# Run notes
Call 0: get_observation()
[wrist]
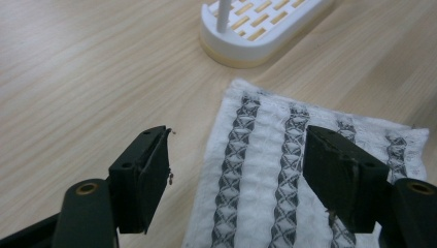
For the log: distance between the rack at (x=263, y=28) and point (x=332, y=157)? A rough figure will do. 14 cm
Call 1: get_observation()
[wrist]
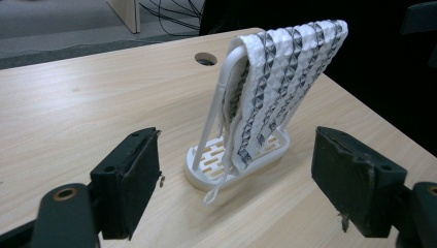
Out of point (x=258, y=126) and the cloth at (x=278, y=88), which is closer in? the cloth at (x=278, y=88)
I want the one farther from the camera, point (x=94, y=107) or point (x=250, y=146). point (x=94, y=107)
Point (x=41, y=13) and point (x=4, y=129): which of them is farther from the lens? point (x=41, y=13)
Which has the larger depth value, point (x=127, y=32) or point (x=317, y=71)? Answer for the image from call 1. point (x=127, y=32)
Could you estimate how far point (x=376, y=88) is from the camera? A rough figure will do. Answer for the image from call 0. 19 cm
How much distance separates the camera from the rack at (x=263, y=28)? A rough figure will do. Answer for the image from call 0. 19 cm
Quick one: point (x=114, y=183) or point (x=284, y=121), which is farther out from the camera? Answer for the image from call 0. point (x=284, y=121)
